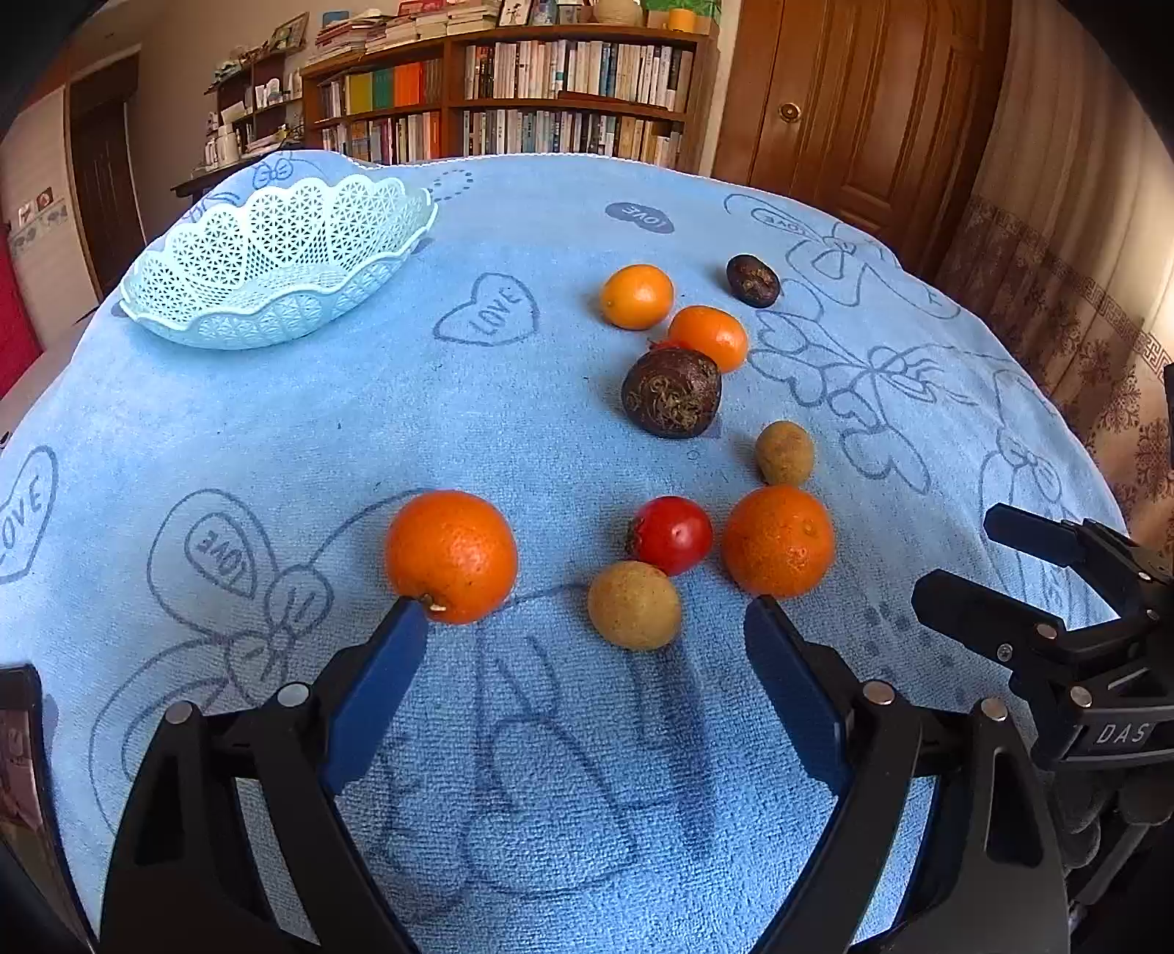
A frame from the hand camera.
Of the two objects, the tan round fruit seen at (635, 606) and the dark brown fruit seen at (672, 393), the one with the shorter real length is the tan round fruit.
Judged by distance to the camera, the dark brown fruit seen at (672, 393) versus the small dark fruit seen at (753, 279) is closer.
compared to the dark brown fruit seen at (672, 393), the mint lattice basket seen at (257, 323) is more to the left in this shot.
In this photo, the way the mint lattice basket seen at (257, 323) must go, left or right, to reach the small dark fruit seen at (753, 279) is right.
